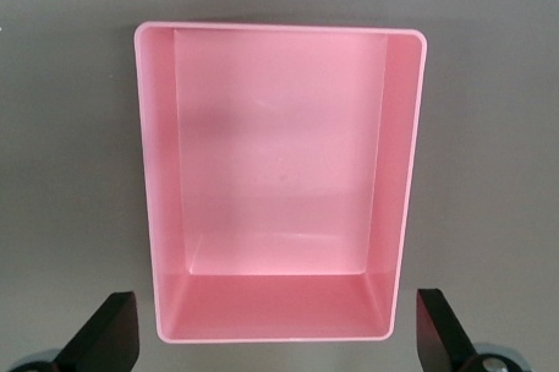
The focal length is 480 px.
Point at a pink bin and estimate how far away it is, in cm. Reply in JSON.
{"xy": [279, 129], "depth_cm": 51.6}
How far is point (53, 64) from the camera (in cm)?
47.8
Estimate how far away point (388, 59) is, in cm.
48.7
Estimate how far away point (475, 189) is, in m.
0.554
